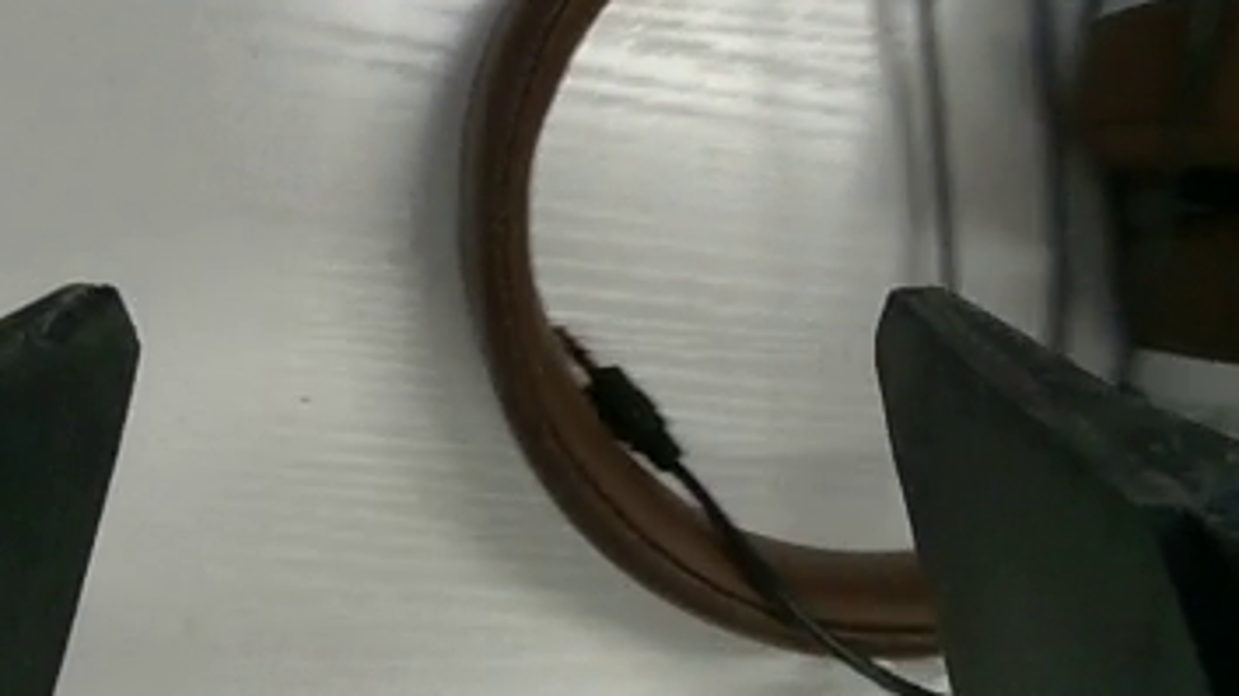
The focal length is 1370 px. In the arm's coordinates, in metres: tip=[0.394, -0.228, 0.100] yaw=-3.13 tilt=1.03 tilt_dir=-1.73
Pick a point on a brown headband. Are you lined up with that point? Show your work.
Brown headband: pixel (516, 92)
Going straight down, the gripper lands at: (387, 316)
Offset right in the image ≈ 0.017 m
Offset up in the image ≈ 0.035 m
Image right, in the arm's axes = (cos(yaw), sin(yaw)) = (cos(-3.13), sin(-3.13)) = (-1.000, -0.012)
Image up, in the arm's axes = (-sin(yaw), cos(yaw)) = (0.012, -1.000)
Move = offset right * image right + offset up * image up = 0.017 * (-1.000, -0.012) + 0.035 * (0.012, -1.000) = (-0.017, -0.035) m
Target = tip + move = (0.394, -0.228) + (-0.017, -0.035) = (0.377, -0.263) m
Length of the move = sqrt((-0.017)^2 + (-0.035)^2) = 0.039 m
Lined up (within 0.02 m)? 0.039 >= 0.02, so no
